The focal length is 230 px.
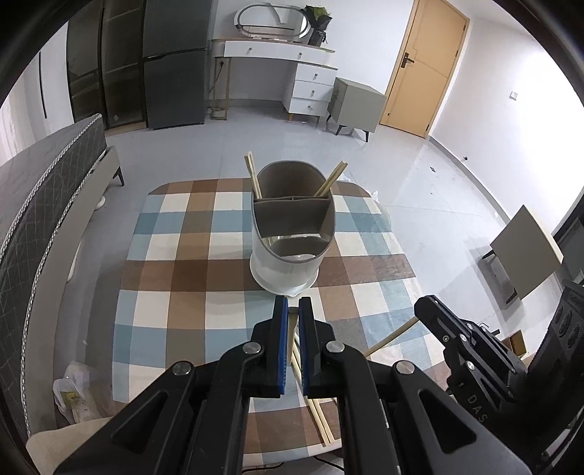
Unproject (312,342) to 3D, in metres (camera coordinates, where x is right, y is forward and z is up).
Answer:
(0.008, 0.079, -0.035)

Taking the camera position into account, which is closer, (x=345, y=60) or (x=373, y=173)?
(x=373, y=173)

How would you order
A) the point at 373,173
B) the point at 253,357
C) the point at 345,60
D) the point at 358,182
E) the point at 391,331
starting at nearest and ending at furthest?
the point at 253,357, the point at 391,331, the point at 358,182, the point at 373,173, the point at 345,60

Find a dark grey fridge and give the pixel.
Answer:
(171, 61)

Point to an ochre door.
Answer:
(423, 69)

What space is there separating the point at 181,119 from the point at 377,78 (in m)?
2.033

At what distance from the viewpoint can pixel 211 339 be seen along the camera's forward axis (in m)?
0.299

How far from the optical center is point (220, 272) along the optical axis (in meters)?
0.371

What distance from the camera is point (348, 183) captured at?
606 millimetres

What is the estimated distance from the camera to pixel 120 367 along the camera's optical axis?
0.763ft

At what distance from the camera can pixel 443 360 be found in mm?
321

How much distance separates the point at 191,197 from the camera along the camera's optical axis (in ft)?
1.549

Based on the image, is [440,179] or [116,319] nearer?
[116,319]

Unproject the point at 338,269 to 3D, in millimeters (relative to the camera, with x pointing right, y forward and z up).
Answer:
(88, 416, -38)

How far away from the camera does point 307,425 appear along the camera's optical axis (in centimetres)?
24.1

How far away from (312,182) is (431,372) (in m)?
0.388

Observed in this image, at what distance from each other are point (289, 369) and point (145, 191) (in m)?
1.102

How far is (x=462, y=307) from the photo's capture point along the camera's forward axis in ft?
2.769

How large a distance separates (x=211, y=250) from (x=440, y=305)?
0.365 metres
